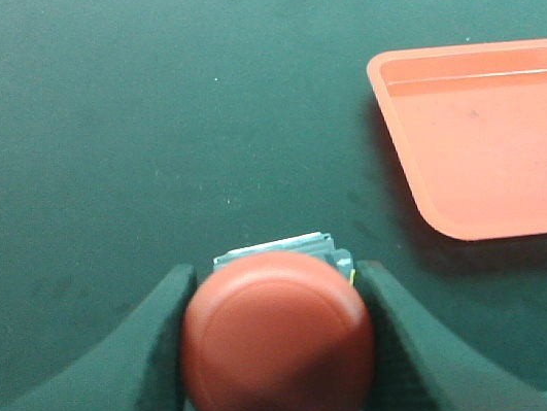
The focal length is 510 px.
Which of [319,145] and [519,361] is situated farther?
[319,145]

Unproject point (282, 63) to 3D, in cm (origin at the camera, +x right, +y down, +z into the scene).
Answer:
(1.2, -17.6, 62.0)

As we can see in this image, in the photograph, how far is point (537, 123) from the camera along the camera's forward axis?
54.0 centimetres

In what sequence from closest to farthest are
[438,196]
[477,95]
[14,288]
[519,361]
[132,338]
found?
[132,338], [519,361], [14,288], [438,196], [477,95]

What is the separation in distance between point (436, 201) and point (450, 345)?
0.412 metres

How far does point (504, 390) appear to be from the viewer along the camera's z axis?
0.072 metres

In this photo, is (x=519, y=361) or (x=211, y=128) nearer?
(x=519, y=361)

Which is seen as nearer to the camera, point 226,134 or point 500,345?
point 500,345

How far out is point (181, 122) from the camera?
0.557 meters

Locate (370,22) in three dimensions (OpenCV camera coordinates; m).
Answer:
(0.131, -0.248, 0.674)

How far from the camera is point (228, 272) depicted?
0.365 feet

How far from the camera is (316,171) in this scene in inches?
19.98

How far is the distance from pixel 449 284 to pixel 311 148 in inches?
7.55

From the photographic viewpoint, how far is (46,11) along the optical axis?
702 millimetres

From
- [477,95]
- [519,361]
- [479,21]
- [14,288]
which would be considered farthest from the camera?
[479,21]

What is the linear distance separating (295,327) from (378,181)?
40.8cm

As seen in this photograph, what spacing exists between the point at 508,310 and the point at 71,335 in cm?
34.3

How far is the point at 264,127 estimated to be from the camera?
55.0cm

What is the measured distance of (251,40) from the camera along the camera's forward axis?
25.68 inches

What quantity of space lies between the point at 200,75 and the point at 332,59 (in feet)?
0.540

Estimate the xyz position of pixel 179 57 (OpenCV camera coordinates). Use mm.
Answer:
(-118, -187, 631)

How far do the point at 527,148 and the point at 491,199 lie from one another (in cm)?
8.5

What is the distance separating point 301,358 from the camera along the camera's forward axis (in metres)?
0.102
